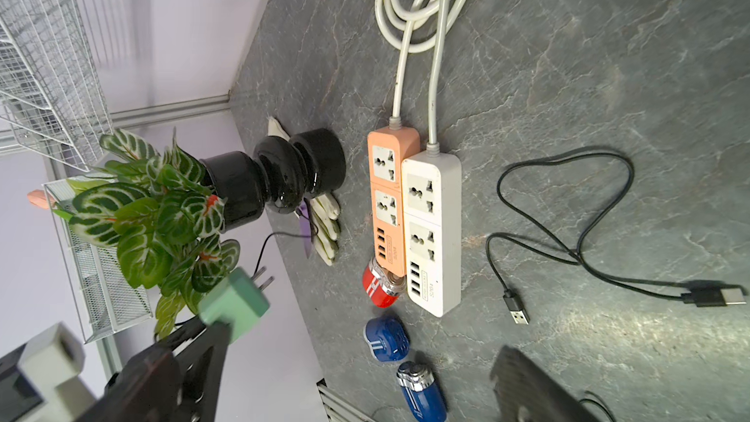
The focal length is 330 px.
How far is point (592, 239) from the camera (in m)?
0.236
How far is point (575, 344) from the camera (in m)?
0.266
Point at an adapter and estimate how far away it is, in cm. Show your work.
Position in the image: (430, 173)
Edge pixels: (431, 154), (431, 313)
Span in pixels = 313 - 154 = 159 px
Real span ≈ 16.0 cm
Depth = focal length · real span / span in pixels = 330 · 16.0 / 159 = 33.2 cm
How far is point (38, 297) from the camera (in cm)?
63.0
